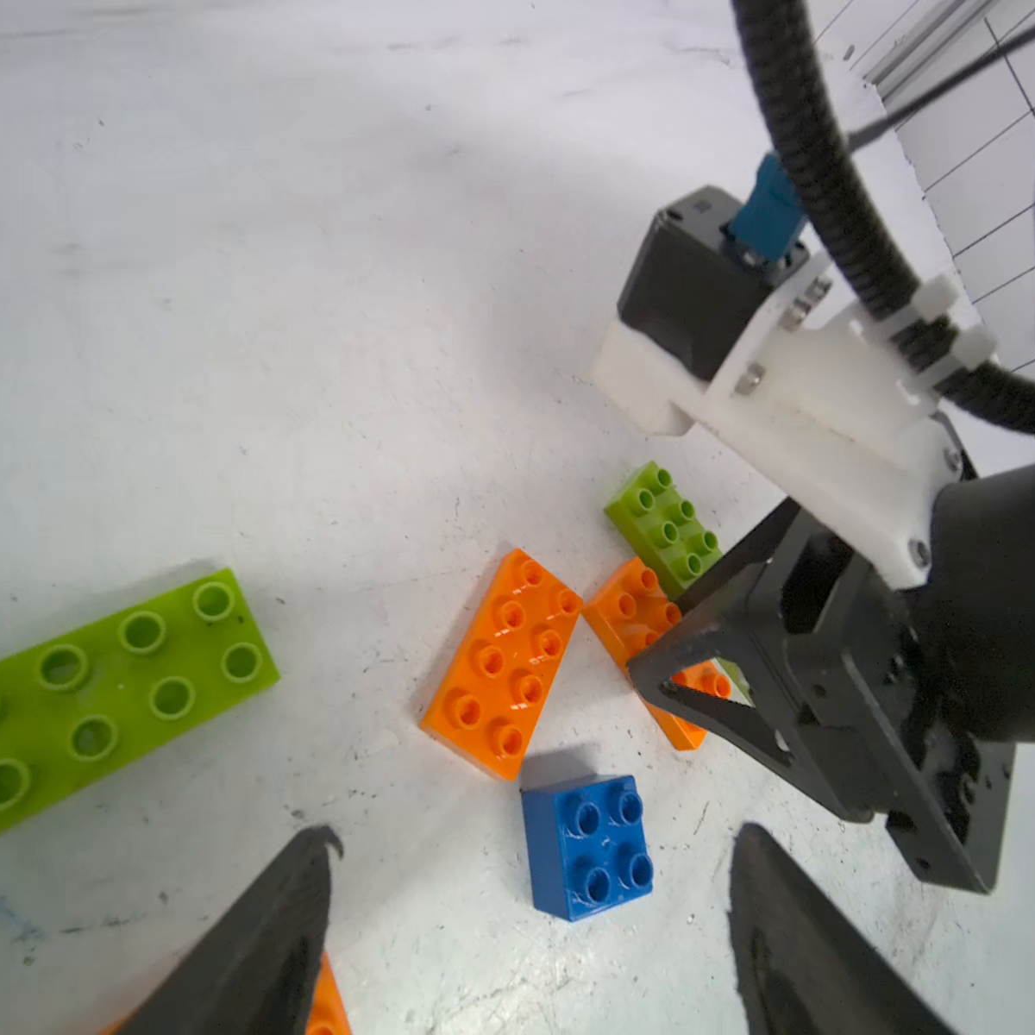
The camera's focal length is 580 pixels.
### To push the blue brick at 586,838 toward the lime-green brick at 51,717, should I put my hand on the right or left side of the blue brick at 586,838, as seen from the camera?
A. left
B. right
B.

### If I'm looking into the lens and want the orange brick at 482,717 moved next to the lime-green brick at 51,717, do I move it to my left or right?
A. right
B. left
A.

